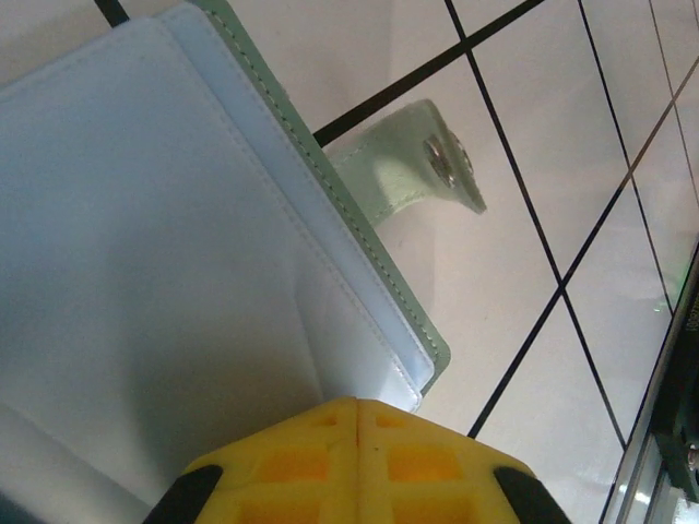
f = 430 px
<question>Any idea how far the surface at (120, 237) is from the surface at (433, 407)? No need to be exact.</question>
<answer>Roughly 95 mm.</answer>
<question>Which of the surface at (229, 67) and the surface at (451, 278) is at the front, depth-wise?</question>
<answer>The surface at (229, 67).</answer>
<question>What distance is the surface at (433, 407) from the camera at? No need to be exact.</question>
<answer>Roughly 124 mm.</answer>
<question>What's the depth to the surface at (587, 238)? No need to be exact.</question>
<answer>Roughly 191 mm.</answer>
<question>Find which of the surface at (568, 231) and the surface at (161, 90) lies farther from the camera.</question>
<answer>The surface at (568, 231).</answer>
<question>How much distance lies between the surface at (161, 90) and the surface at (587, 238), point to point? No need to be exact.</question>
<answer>Roughly 185 mm.</answer>
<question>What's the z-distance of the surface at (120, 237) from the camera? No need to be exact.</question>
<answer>Roughly 65 mm.</answer>
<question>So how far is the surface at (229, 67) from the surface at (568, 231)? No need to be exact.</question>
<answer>Roughly 156 mm.</answer>
